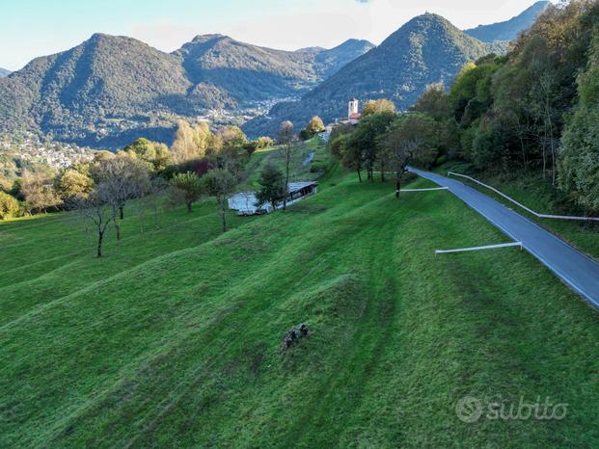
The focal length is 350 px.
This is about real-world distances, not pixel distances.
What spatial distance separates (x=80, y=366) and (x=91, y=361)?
0.54 m

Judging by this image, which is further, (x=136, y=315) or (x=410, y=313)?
(x=136, y=315)

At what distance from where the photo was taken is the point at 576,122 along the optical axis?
21.6 m

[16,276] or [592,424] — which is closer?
[592,424]

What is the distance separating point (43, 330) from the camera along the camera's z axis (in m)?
23.6

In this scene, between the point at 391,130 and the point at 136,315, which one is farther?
the point at 391,130

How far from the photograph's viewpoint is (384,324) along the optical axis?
788 inches

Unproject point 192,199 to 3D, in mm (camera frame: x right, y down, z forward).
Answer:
(-21601, -4964, 71224)

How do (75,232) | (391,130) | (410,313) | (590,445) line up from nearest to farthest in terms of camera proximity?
1. (590,445)
2. (410,313)
3. (391,130)
4. (75,232)

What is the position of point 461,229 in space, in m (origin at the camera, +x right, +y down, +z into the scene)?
(14.78, 0.48, 32.10)

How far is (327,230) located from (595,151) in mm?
23390

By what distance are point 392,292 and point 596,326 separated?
1065 centimetres

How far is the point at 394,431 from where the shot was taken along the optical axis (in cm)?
1275

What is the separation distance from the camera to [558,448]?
429 inches

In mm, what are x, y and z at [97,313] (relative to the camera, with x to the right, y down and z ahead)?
(-14317, 6341, 25070)

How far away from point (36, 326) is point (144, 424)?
47.7ft

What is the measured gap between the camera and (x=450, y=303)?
1991 cm

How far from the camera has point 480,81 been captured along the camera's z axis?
63510 mm

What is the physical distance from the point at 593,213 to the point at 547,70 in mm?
19018

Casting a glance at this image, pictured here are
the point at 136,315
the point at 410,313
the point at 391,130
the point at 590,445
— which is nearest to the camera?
the point at 590,445

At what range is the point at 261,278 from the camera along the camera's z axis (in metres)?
28.6

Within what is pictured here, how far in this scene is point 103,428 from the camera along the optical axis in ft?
49.6

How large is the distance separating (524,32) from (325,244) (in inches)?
2141
